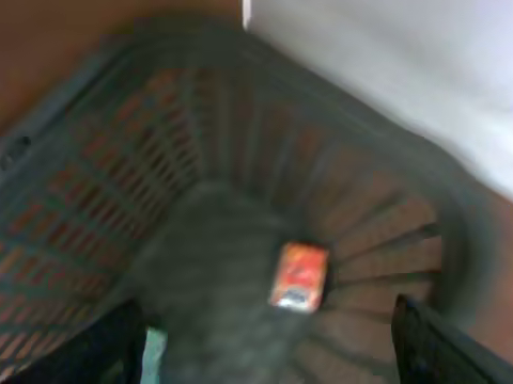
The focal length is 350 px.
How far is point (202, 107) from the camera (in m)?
0.32
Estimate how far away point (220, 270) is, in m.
0.44
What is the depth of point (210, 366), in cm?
40.7
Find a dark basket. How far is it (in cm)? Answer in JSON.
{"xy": [89, 139], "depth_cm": 25.2}
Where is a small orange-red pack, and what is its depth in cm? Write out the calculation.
Position in the image: (300, 276)
Opposite edges: (292, 309), (308, 243)
Size in the image = √((308 - 292)² + (309 - 243)²) = 68 px
Real size ≈ 8.3 cm
Distance from the camera = focal length · real size / size in the image = 350 · 8.3 / 68 = 42.7 cm
